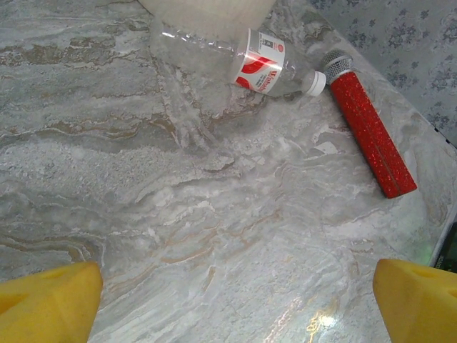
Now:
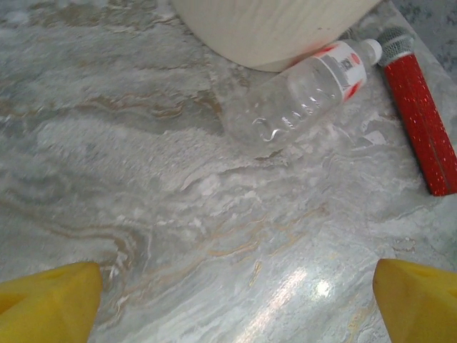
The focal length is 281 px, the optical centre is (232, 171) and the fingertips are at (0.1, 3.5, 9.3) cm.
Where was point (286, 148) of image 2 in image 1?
[238, 161]
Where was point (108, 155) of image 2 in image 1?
[65, 173]
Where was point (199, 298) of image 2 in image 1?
[152, 304]
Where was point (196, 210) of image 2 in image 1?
[149, 220]
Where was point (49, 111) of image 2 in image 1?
[11, 137]
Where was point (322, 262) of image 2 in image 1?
[278, 266]
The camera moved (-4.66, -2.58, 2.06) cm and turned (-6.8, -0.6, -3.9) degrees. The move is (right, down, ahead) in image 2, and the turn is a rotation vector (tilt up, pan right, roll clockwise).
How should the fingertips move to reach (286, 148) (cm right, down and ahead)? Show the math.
In image 1: (238, 161)
Lens distortion: small
Without the rotation = (238, 161) rotated by (6.8, 0.6, 3.9) degrees = (243, 128)
Parallax in x = 243 - 286 = -43 px
Pixels from centre = 243 - 232 = 11 px
Depth = (focal length · move right - pixels from centre · move ahead) / parallax = (281 · (-4.66) - 11 · 2.06) / (-43) = (-1309.46 - 22.66) / (-43) = -1332.12 / (-43) = 31.0 cm
Right of the camera = (x - centre x) · depth / focal length = (286 - 232) · 31.0 / 281 = 6.0 cm
Down from the camera = (y - centre y) · depth / focal length = (148 - 171) · 31.0 / 281 = -2.5 cm
From the fingertips = (right, down, depth) - fingertips = (6.0, -2.5, 31.0) - (0.1, 3.5, 9.3) = (5.9, -6.0, 21.7) cm
Between the fingers? no
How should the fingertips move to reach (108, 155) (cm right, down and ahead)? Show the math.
In image 1: (65, 173)
Lens distortion: small
Without the rotation = (65, 173) rotated by (6.8, 0.6, 3.9) degrees = (69, 128)
Parallax in x = 69 - 108 = -39 px
Pixels from centre = 69 - 232 = -163 px
Depth = (focal length · move right - pixels from centre · move ahead) / parallax = (281 · (-4.66) - (-163) · 2.06) / (-39) = (-1309.46 - (-335.78)) / (-39) = -973.68 / (-39) = 25.0 cm
Right of the camera = (x - centre x) · depth / focal length = (108 - 232) · 25.0 / 281 = -11.0 cm
Down from the camera = (y - centre y) · depth / focal length = (155 - 171) · 25.0 / 281 = -1.4 cm
From the fingertips = (right, down, depth) - fingertips = (-11.0, -1.4, 25.0) - (0.1, 3.5, 9.3) = (-11.1, -4.9, 15.7) cm
Between the fingers? no
